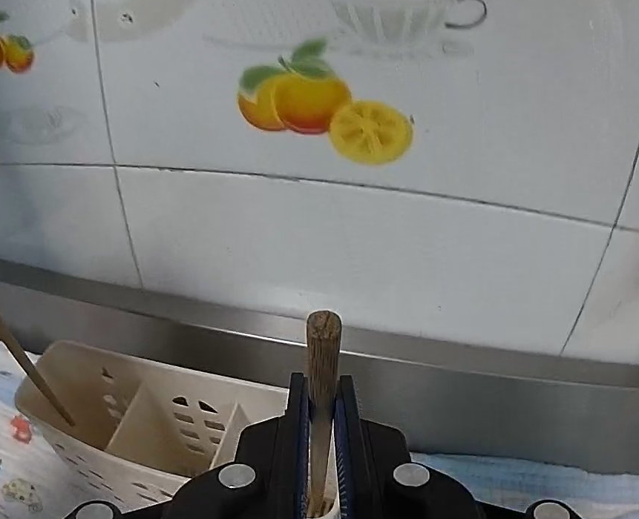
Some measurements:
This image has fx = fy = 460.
Q1. Say the depth of the point at [231, 186]. [metres] Reply in plain English.
A1. Its depth is about 0.286m.

Q2. Is it the case that the point at [167, 400] lies farther from the camera than the point at [17, 230]?
A2. no

Q3. distance from camera to the cream slotted utensil holder located at [168, 430] in metres? Reply in plain English.
A3. I'd say 0.279m.

